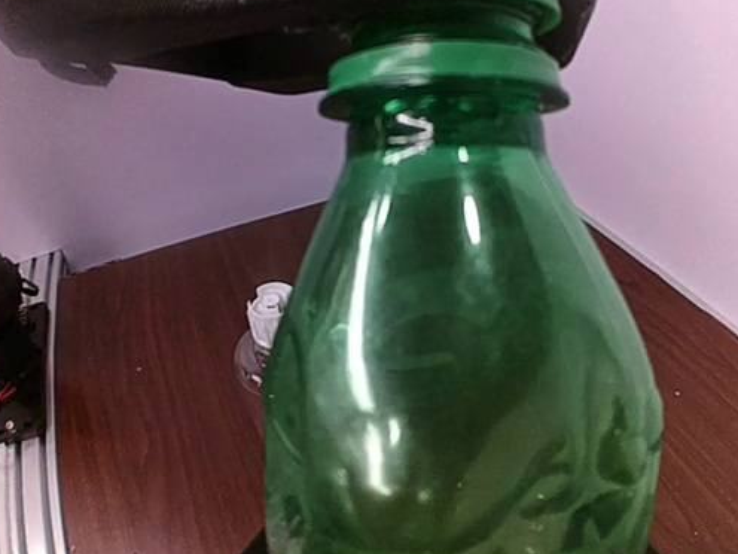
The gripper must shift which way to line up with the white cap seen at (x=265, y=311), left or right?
left
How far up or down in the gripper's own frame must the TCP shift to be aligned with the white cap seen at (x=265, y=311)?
down 0.063 meters
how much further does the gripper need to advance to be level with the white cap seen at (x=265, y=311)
approx. 0.171 meters
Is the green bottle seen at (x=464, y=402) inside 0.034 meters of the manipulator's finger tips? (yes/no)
no
